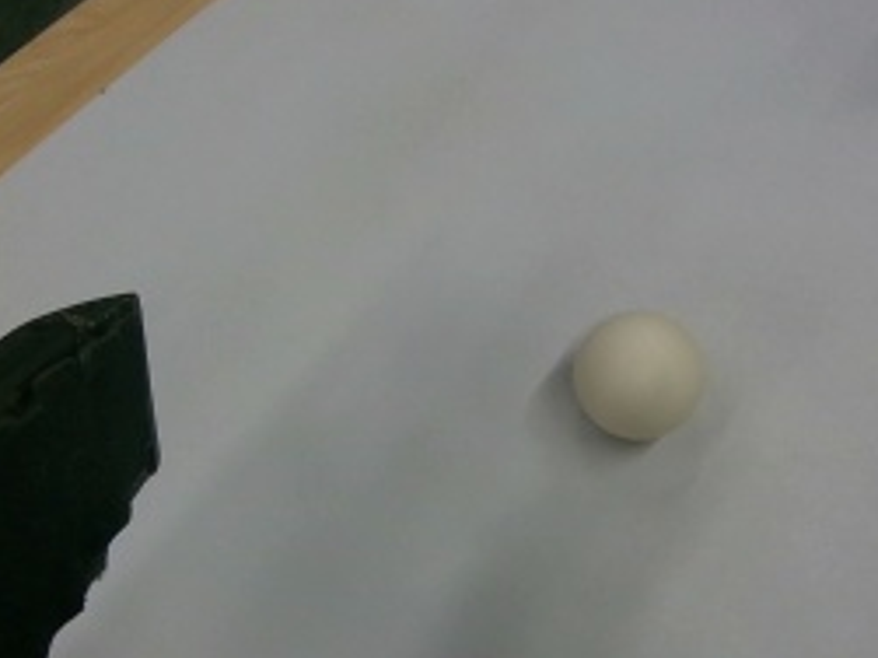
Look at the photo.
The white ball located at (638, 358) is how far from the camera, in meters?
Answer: Maybe 0.224 m.
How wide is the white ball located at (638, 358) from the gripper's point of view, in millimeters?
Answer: About 37 mm, judging by the image.
